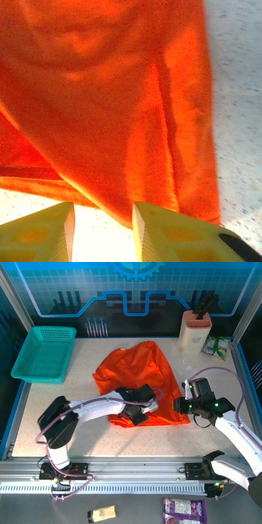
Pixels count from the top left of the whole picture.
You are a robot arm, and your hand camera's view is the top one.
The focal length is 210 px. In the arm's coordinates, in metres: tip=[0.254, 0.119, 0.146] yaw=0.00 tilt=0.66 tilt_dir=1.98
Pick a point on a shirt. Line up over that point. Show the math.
Shirt: pixel (88, 98)
Where the gripper would land: (139, 184)
Offset right in the image: about -0.053 m
Offset up in the image: about 0.093 m
Image right, in the arm's axes = (cos(yaw), sin(yaw)) = (cos(0.00), sin(0.00)) = (1.000, 0.000)
Image up, in the arm's axes = (-sin(yaw), cos(yaw)) = (0.000, 1.000)
Move = offset right * image right + offset up * image up = -0.053 * (1.000, 0.000) + 0.093 * (0.000, 1.000) = (-0.053, 0.093) m
Target = tip + move = (0.254, 0.119) + (-0.053, 0.093) = (0.201, 0.212) m
Length of the move = sqrt((-0.053)^2 + 0.093^2) = 0.107 m
Lined up before the move (within 0.02 m)? 0.107 >= 0.02, so no
